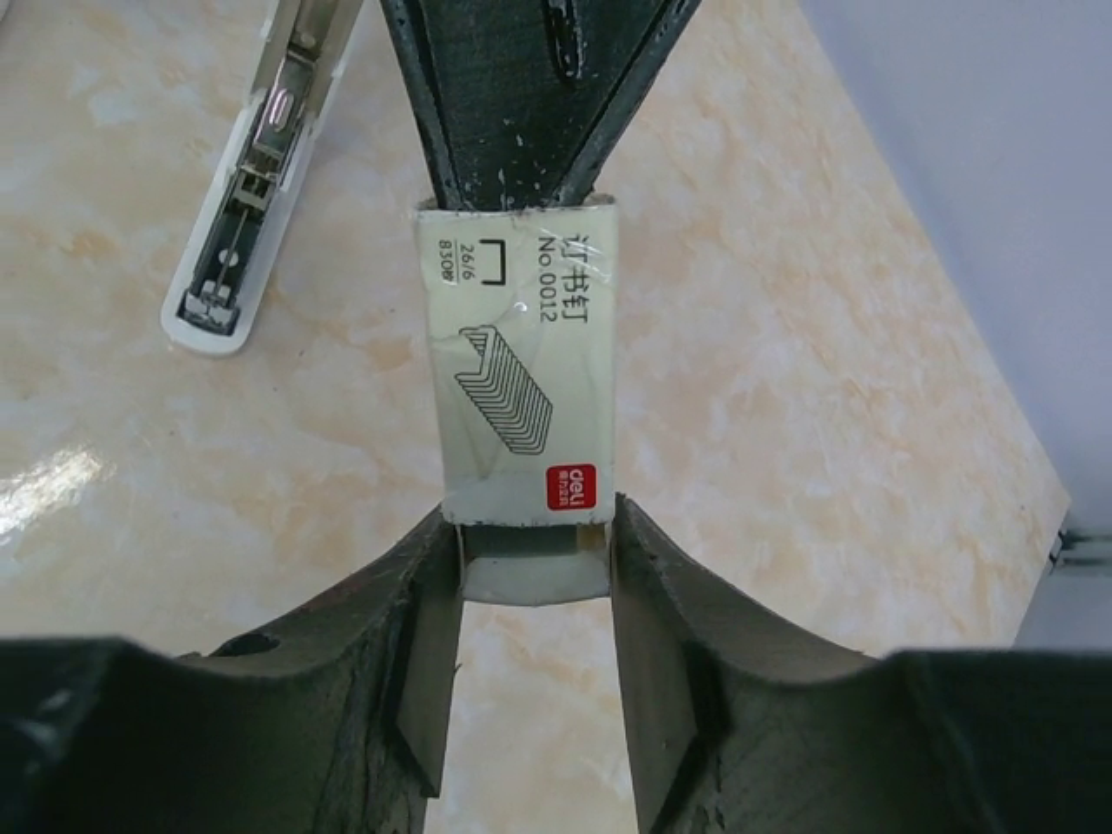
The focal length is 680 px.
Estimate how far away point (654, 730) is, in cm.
9.0
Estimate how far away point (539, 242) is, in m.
0.105
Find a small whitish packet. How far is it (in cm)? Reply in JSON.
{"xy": [523, 372], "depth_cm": 11.2}
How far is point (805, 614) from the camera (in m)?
0.392
